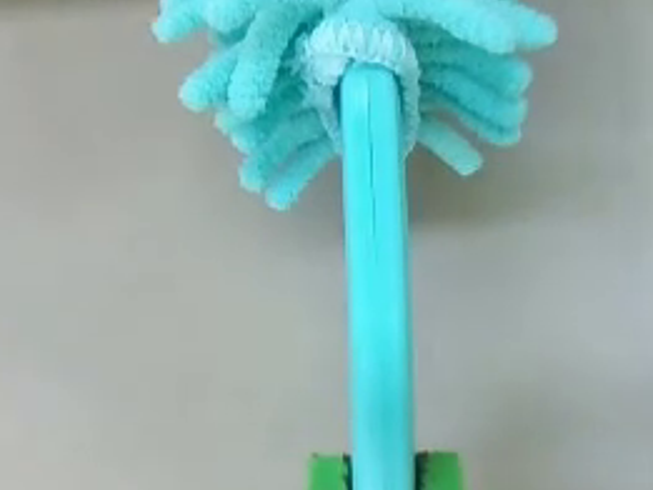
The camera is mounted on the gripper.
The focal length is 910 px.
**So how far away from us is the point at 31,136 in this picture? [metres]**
0.324

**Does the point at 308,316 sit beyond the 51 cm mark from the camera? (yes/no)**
no

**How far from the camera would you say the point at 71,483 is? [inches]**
11.5

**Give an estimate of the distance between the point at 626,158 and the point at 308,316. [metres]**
0.106

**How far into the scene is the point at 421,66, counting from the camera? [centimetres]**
16.2

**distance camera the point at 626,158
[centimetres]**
25.7

